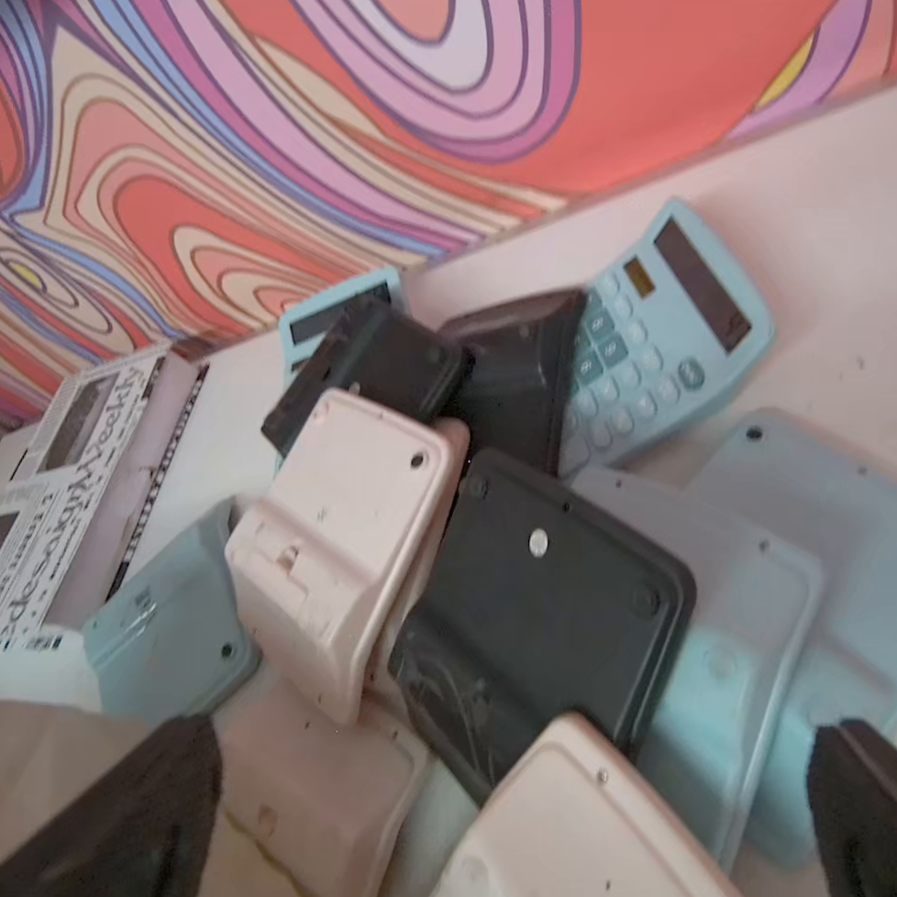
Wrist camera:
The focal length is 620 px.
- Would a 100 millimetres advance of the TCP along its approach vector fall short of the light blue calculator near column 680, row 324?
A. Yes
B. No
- A. Yes
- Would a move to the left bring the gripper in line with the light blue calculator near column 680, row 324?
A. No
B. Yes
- A. No
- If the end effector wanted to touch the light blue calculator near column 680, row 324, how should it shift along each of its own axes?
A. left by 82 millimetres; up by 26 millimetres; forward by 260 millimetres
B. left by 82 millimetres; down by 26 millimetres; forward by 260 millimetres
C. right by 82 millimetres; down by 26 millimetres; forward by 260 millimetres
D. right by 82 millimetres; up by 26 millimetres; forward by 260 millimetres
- C. right by 82 millimetres; down by 26 millimetres; forward by 260 millimetres
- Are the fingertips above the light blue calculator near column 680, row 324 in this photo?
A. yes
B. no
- B. no
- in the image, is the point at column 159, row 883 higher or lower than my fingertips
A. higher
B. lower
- B. lower
